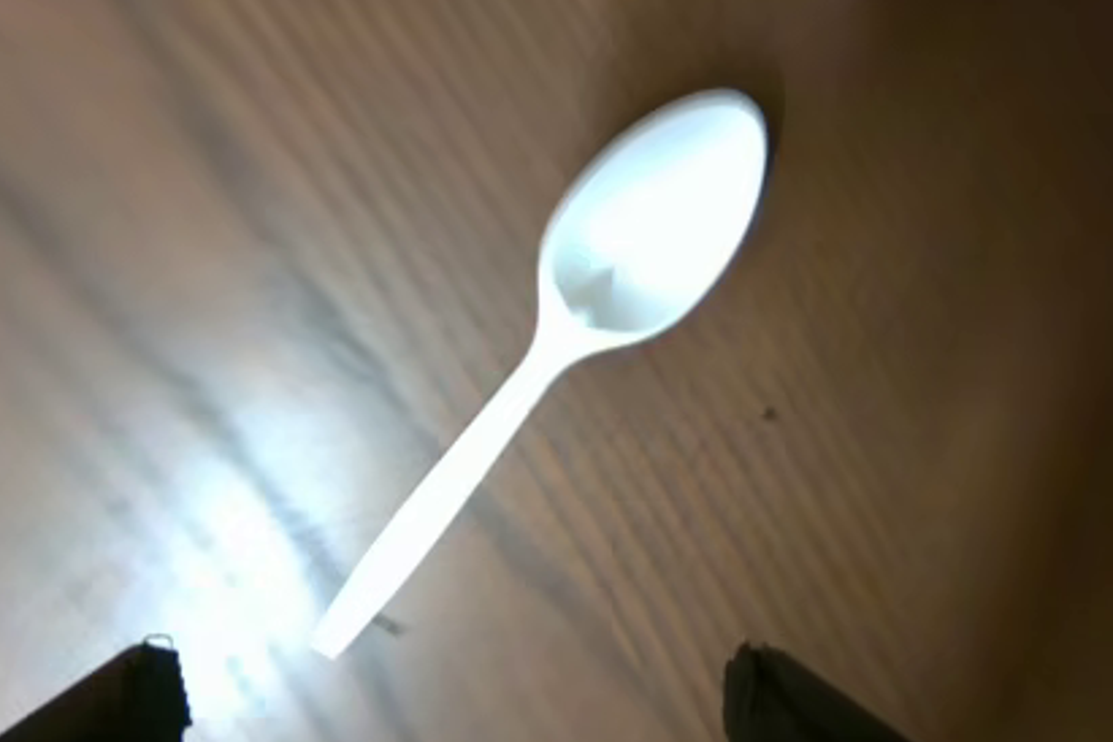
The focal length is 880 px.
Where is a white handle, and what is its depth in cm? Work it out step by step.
Pixel: (434, 502)
Opposite edges: (322, 654), (550, 345)
Size in pixels = √((550 − 322)² + (654 − 345)²) = 384 px
Physical size ≈ 10.2 cm
Depth = focal length × physical size ÷ size in pixels = 880 × 10.2 ÷ 384 = 23.4 cm
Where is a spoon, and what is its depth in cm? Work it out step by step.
Pixel: (645, 228)
Opposite edges: (347, 579), (754, 104)
Size in pixels = √((754 − 347)² + (579 − 104)²) = 626 px
Physical size ≈ 14.7 cm
Depth = focal length × physical size ÷ size in pixels = 880 × 14.7 ÷ 626 = 20.7 cm
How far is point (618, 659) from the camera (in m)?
0.225
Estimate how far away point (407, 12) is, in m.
0.195
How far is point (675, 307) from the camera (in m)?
0.195
